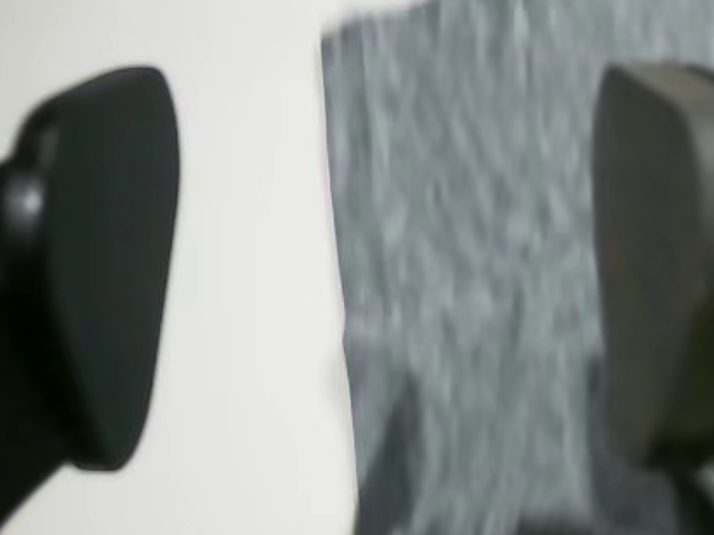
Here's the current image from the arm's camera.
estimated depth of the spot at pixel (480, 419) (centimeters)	30.6
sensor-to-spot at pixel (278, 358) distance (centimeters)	35.4
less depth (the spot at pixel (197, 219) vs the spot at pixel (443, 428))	spot at pixel (443, 428)
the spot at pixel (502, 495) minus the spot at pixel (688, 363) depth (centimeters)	21.0
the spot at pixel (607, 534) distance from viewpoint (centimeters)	27.3
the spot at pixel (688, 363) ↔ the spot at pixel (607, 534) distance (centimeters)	20.8
